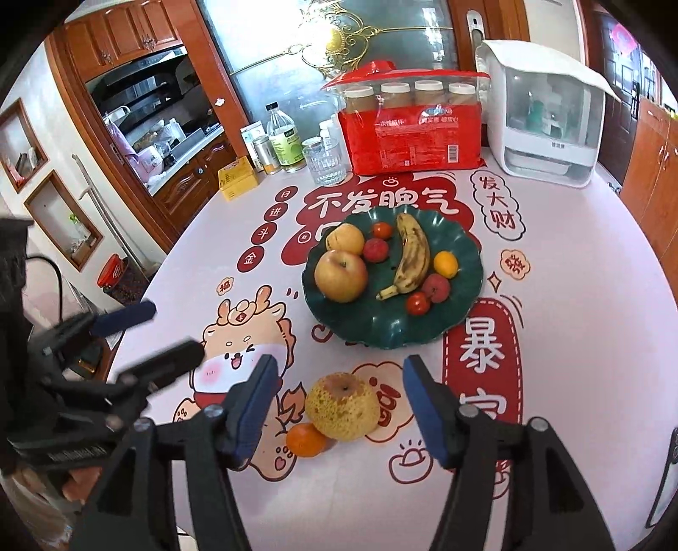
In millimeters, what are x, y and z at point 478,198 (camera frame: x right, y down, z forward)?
(252, -170, 403)

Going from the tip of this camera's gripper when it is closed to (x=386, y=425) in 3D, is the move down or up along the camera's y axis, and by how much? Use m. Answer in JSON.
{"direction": "down", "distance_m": 0.102}

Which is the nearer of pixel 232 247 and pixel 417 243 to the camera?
pixel 417 243

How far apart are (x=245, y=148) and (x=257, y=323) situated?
0.611m

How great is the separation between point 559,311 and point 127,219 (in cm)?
172.4

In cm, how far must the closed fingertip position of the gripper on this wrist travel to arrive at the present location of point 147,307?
15.9

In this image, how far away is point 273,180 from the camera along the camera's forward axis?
62.4 centimetres

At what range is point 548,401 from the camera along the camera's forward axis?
0.197 meters

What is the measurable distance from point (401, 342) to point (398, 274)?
86 mm

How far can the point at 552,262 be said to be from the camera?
11.38 inches

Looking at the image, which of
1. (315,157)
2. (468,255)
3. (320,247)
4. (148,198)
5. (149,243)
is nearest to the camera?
(468,255)

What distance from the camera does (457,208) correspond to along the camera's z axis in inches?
15.67

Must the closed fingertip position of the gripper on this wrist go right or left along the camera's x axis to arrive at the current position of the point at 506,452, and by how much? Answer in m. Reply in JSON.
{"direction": "right", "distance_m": 0.055}

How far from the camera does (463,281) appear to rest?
0.295 metres

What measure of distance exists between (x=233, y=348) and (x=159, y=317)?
228 mm

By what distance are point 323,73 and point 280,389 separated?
699mm

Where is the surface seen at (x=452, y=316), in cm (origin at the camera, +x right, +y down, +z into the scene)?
(12.6, 2.8, 27.0)

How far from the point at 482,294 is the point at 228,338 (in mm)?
357

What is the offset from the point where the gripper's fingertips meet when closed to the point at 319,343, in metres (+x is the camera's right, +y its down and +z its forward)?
(-0.026, 0.027, 0.186)

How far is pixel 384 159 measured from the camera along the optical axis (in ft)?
1.541

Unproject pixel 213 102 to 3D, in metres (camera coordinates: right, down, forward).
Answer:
(-0.372, -0.556, 0.541)

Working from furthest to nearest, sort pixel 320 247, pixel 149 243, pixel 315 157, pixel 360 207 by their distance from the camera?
pixel 149 243 > pixel 315 157 > pixel 360 207 > pixel 320 247

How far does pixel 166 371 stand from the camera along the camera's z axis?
0.339 feet

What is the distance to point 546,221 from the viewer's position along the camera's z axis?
33.4 centimetres

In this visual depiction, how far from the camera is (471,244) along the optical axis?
31.3 cm

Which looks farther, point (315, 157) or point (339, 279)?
point (315, 157)

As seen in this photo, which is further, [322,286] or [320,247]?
[320,247]
